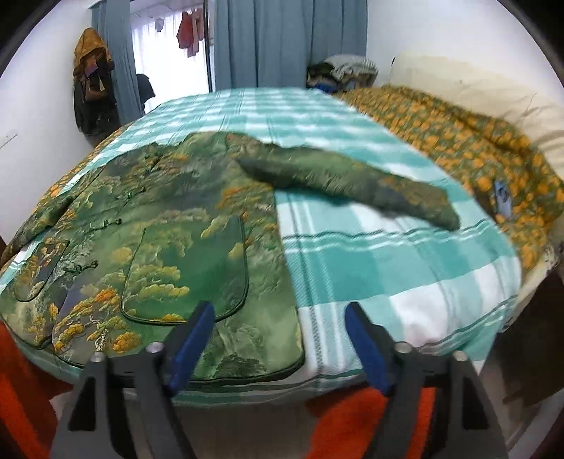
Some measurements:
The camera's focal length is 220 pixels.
How far into the scene is the checked blanket seen at 388,268, counting from the camera?
Answer:
about 25.3 cm
Estimate the true distance between the spot at 451,141 and the checked blanket seen at 388,268.
Answer:
about 71.8 cm
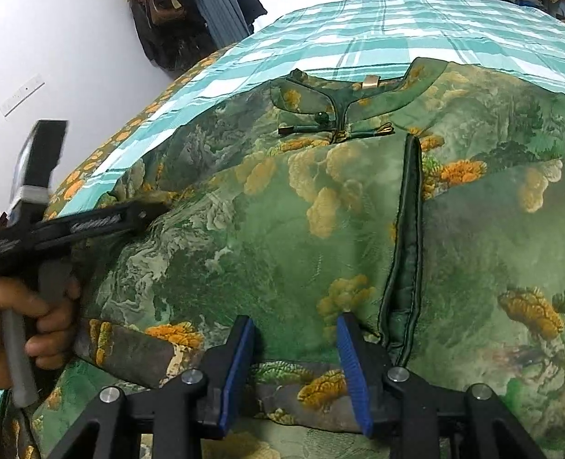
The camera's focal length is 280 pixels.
How far into the scene is the spot at 202,393, counting from the camera?
Answer:
about 6.7 cm
Estimate the true distance between the bed seen at 461,35 and the spot at 202,393.
Answer:
about 62.7 cm
